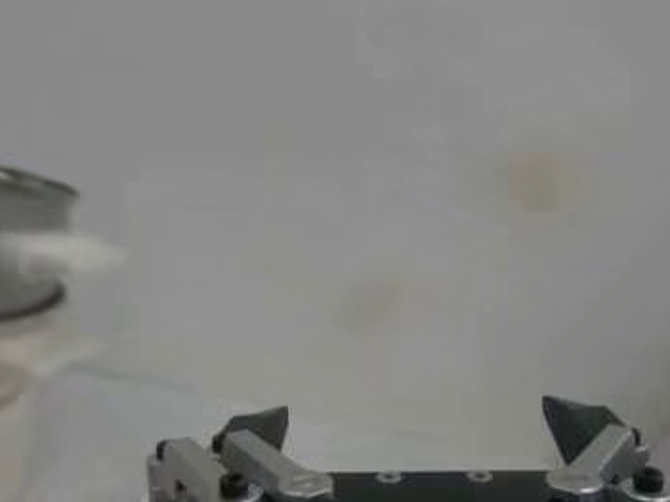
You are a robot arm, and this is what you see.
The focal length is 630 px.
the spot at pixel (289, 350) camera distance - 72.7 cm.
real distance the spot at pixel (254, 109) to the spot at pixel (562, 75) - 34.8 cm.
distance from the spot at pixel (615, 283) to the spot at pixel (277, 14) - 49.3 cm.
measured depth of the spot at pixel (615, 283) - 71.5 cm.
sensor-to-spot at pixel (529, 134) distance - 70.4 cm.
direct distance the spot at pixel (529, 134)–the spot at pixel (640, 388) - 33.3 cm.
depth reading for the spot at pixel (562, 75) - 69.8 cm.
